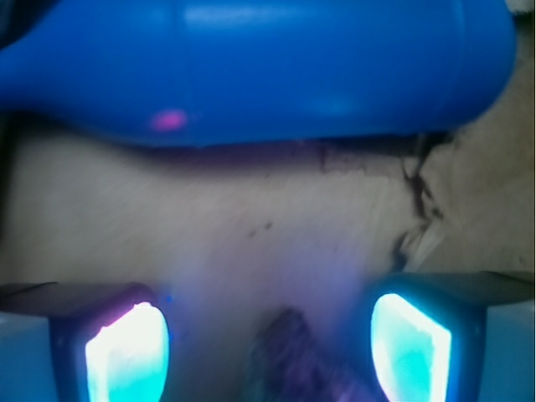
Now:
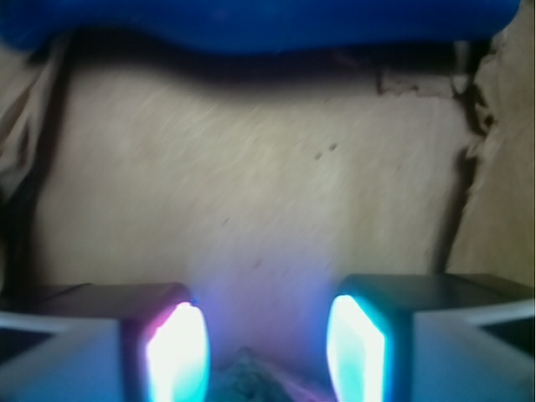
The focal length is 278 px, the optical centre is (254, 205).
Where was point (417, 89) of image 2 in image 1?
[365, 168]
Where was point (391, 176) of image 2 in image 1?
[326, 257]
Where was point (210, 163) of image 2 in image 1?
[144, 237]
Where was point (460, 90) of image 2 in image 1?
[410, 175]
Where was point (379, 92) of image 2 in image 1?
[323, 170]
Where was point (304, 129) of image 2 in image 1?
[240, 207]
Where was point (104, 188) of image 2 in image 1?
[45, 255]
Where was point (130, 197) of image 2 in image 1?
[68, 264]
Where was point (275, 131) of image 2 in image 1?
[211, 208]
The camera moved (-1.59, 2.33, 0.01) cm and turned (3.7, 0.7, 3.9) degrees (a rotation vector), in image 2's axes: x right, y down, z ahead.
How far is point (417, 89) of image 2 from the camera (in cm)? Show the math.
Match in image 1: (365, 168)
Lens distortion: too large to triangulate
Estimated depth ≈ 6.8 cm
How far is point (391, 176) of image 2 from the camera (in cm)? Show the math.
Match in image 1: (326, 257)
Lens distortion: small
Corrected for the turn = (326, 257) rotated by (-3.7, -0.7, -3.9) degrees = (327, 271)
Disparity in y = 271 − 176 = 95 px
Pixels from centre = 271 − 205 = 66 px
Depth = (focal length × move down − pixels from centre × move ahead) / disparity = (278 × 2.33 − 66 × 0.01) / 95 = (647.74 − 0.66) / 95 = 647.08 / 95 = 6.8 cm
